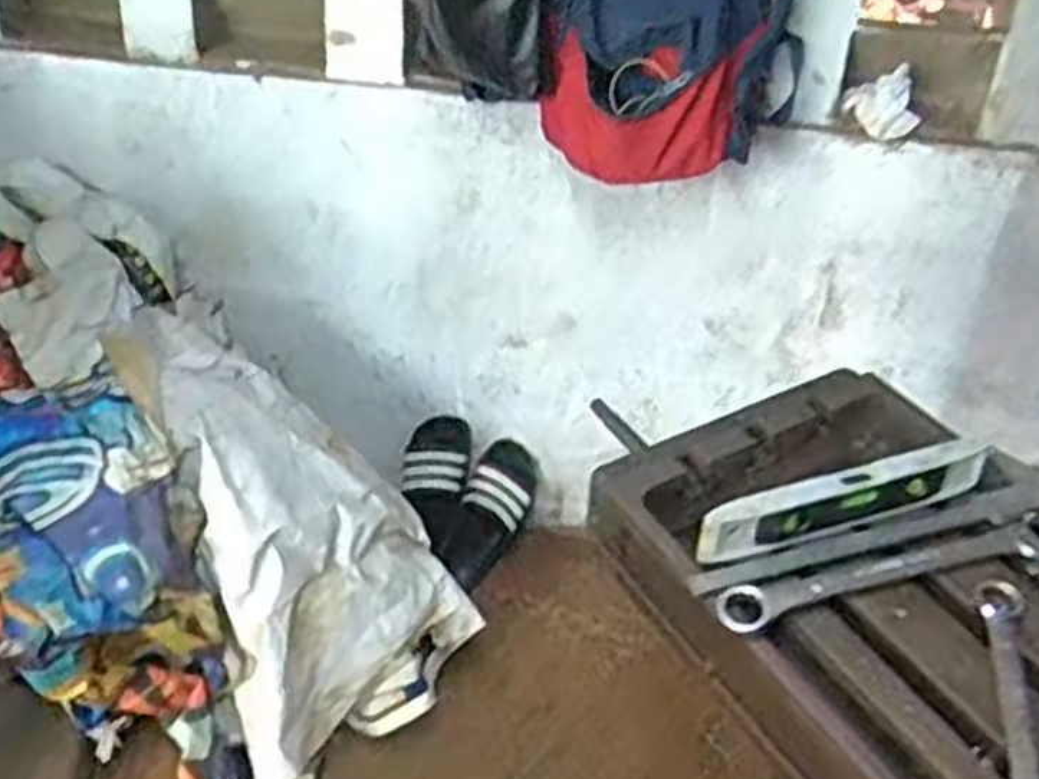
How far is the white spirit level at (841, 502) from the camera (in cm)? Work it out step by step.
Edges: (696, 541), (987, 456)
Real span ≈ 20.6 cm
Span in pixels = √((987 - 696)² + (541 - 456)²) = 303 px
Focal length ≈ 1080 px
Depth = focal length × real span / span in pixels = 1080 × 20.6 / 303 = 73.4 cm
